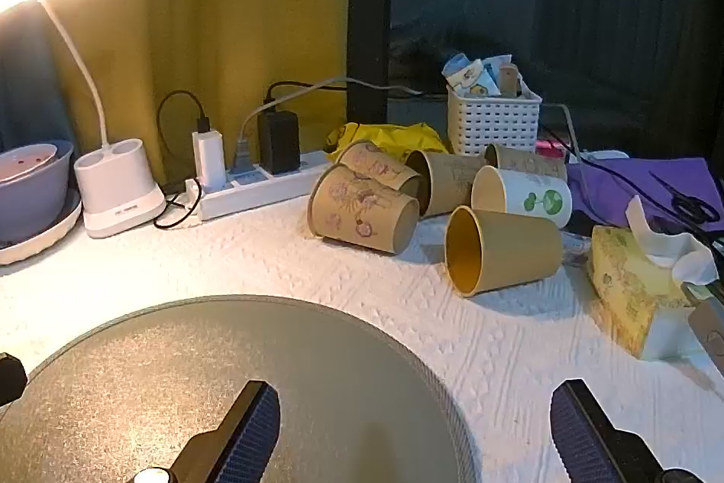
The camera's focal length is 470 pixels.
Prompt: In a vertically flipped version of this photo, is the white basket at (x=478, y=121) on the right or left?
Response: Right.

Prompt: For the shortest reach from an image edge to the white basket at (x=478, y=121), should the arm enter from the right or left edge?
Response: Right.

